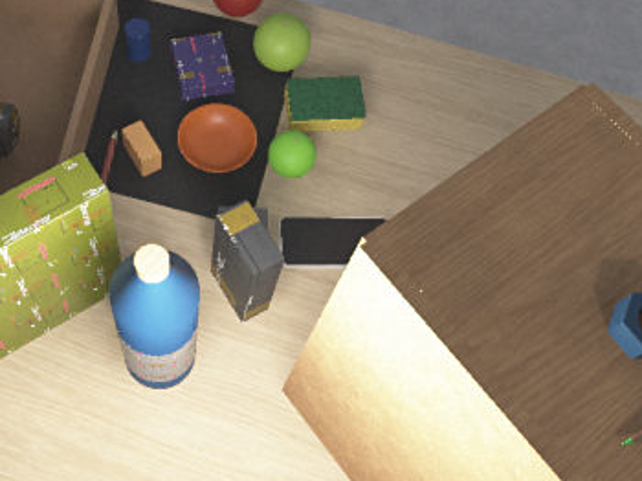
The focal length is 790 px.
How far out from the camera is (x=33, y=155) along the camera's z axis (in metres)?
1.02

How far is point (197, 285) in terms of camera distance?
74.5cm

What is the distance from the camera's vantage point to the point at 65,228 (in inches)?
29.08

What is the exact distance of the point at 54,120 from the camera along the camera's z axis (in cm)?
104.7

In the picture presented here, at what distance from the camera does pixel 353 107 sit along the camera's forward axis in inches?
43.06

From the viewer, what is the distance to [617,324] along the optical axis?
1.802 feet

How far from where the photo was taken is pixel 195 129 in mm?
1070

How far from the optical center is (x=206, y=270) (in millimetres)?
1004
